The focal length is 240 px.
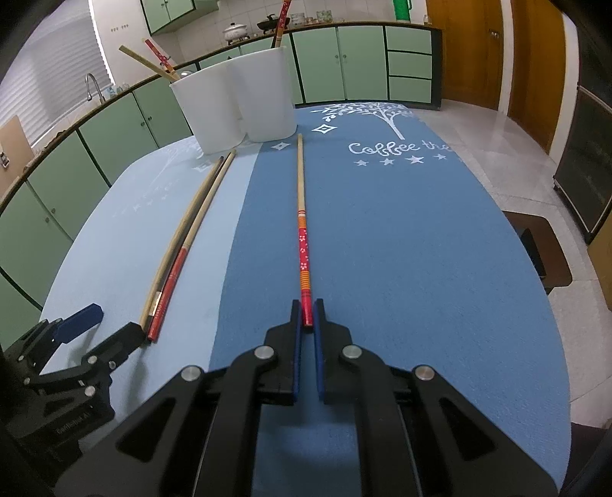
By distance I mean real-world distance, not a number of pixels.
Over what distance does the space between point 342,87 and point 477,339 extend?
2066mm

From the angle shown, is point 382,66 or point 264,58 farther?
point 382,66

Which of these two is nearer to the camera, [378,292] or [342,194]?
[378,292]

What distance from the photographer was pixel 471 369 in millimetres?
88

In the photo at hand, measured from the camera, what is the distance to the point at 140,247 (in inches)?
7.73

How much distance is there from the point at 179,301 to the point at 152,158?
37.7cm

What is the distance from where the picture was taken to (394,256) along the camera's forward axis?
14.2cm

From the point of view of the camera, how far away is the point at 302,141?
0.262 meters

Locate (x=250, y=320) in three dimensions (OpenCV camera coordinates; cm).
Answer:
(-3.3, 4.2, 13.1)

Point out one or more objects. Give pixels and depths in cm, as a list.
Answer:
- red flowered chopstick [302, 229]: 16.5 cm
- cups [209, 111]: 24.1 cm
- dark blue mat [402, 249]: 14.5 cm

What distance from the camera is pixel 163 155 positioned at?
0.355 m

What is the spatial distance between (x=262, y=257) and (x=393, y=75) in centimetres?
200.9

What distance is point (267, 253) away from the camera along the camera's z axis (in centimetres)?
16.1

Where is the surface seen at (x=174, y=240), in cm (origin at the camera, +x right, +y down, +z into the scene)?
(-11.6, -0.8, 18.3)

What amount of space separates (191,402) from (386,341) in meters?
0.095

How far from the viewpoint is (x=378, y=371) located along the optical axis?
6.6cm

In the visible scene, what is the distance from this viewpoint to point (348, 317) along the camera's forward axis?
123 mm

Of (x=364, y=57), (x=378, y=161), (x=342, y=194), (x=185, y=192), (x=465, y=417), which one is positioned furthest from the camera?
(x=364, y=57)
